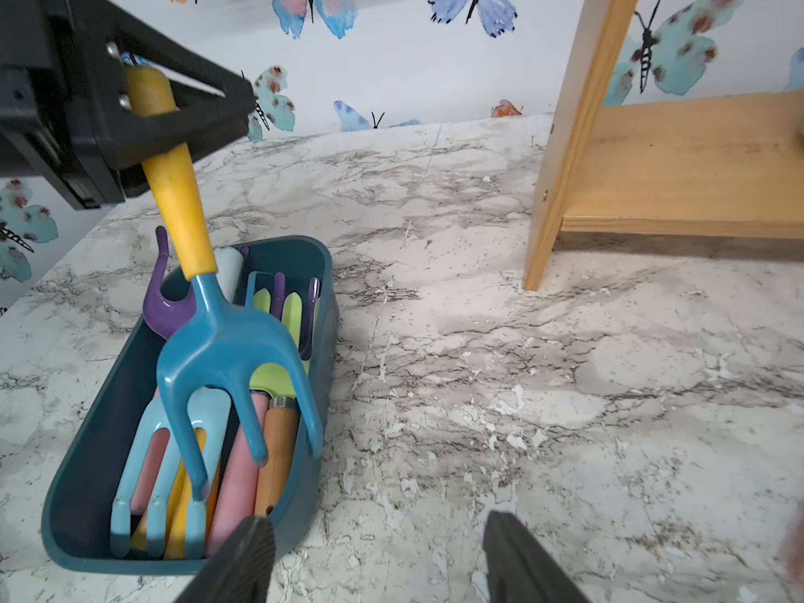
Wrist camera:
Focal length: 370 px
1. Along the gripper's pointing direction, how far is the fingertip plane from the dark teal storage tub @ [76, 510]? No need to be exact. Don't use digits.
nine centimetres
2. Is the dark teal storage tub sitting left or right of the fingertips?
left
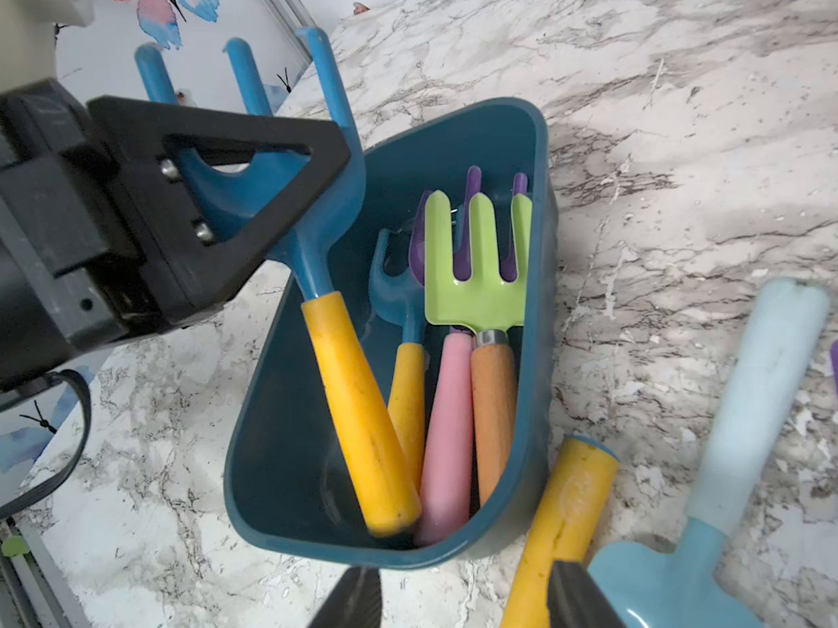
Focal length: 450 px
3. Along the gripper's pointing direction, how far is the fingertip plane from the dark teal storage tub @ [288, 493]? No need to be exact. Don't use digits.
twelve centimetres
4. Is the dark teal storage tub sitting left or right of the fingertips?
left
